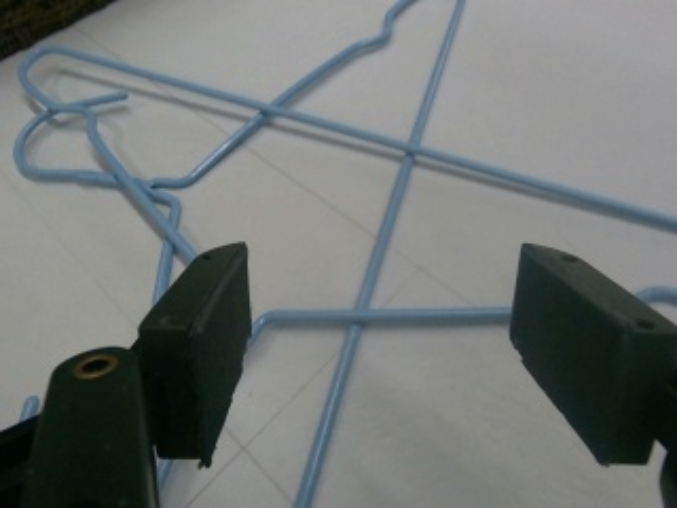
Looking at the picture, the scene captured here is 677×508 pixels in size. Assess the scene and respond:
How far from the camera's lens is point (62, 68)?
0.905 feet

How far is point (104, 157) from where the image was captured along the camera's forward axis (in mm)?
224

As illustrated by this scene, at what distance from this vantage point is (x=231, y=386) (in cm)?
8.4

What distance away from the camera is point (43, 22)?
289 millimetres

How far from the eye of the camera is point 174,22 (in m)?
0.295

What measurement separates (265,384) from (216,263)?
0.085 meters

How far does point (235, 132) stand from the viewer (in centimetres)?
23.5

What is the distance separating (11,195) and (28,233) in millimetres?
29

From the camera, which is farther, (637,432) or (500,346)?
(500,346)

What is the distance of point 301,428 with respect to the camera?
6.03 inches

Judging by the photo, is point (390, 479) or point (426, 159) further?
point (426, 159)

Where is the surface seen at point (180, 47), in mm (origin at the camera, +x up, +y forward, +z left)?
(126, 280, 96)

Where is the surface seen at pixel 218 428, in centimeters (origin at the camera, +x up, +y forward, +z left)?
(-2.9, 7.7, 2.0)

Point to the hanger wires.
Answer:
(411, 159)

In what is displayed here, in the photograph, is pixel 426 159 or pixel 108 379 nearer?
pixel 108 379

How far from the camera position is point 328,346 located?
169 millimetres

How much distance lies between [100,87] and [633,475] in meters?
0.305

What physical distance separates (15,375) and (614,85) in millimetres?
301
